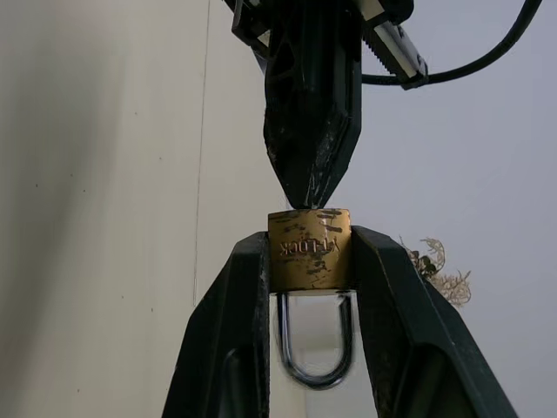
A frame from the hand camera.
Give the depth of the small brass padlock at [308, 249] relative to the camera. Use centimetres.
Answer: 9.0 cm
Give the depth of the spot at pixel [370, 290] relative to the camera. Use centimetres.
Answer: 7.9 cm
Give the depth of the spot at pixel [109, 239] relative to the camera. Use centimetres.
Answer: 21.5 cm
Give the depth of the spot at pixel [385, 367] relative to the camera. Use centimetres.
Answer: 6.9 cm
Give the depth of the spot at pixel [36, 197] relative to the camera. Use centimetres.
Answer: 17.3 cm
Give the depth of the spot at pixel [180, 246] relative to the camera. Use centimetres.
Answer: 28.9 cm
